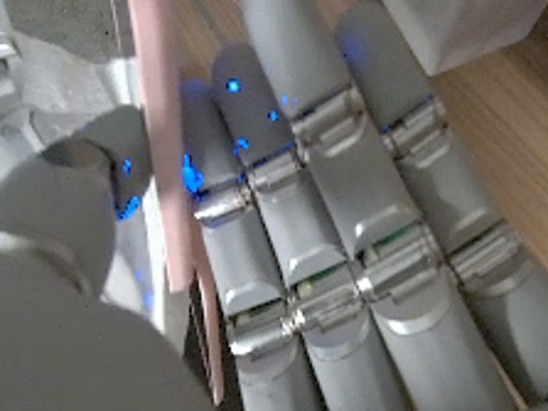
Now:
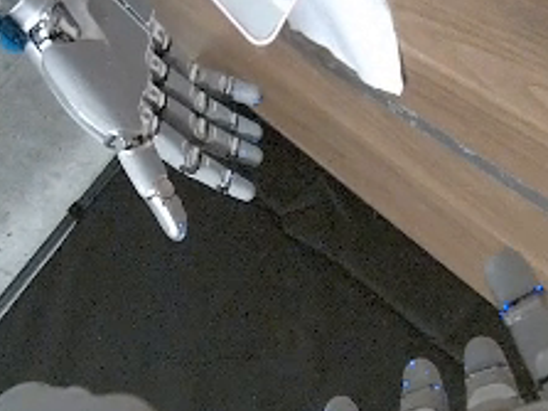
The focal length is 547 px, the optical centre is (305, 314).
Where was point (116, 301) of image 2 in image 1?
out of view
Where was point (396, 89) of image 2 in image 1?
hidden
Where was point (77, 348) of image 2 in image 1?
out of view
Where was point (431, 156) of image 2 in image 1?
hidden
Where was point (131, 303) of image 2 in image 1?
hidden
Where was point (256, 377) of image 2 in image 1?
out of view
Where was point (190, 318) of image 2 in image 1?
hidden
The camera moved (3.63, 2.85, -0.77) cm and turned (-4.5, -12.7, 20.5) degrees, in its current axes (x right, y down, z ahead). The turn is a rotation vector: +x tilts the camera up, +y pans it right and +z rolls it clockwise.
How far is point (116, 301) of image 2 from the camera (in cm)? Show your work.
Same point in image 1: out of view, so can't triangulate
Estimated depth ≈ 88.4 cm
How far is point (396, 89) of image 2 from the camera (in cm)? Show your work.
Same point in image 1: hidden, so can't triangulate
Estimated depth ≈ 47.2 cm
